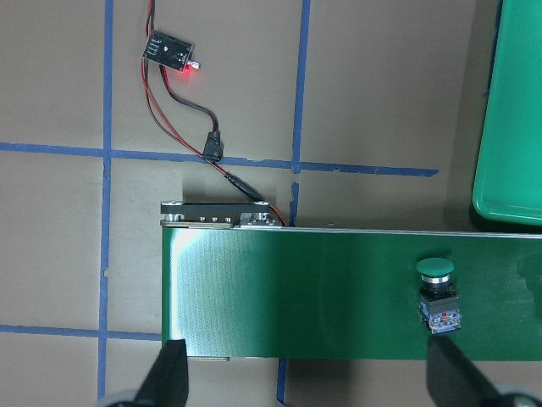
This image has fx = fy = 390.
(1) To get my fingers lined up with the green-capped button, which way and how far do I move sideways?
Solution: 16.3 cm right
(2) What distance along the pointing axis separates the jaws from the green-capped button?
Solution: ~27.2 cm
